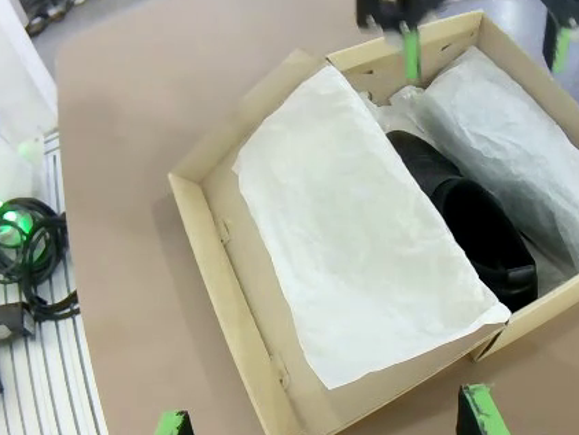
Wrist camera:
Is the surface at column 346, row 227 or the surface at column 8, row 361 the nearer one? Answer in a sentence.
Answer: I'd say the surface at column 346, row 227.
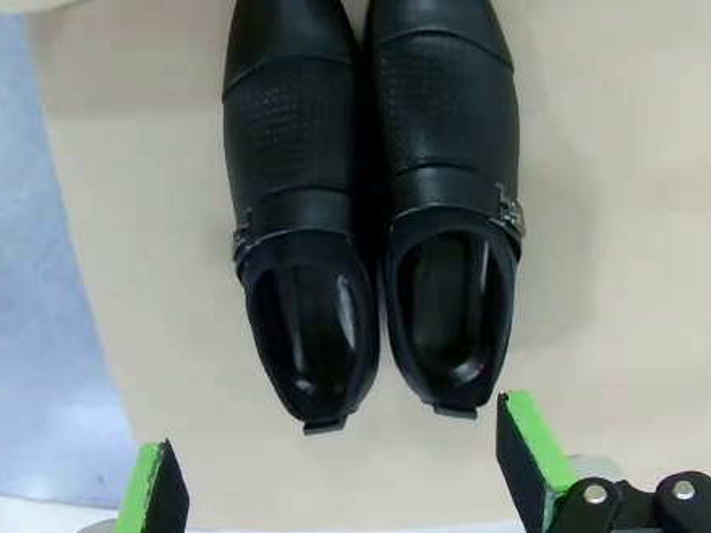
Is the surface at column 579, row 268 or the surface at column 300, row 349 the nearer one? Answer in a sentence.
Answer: I'd say the surface at column 300, row 349.
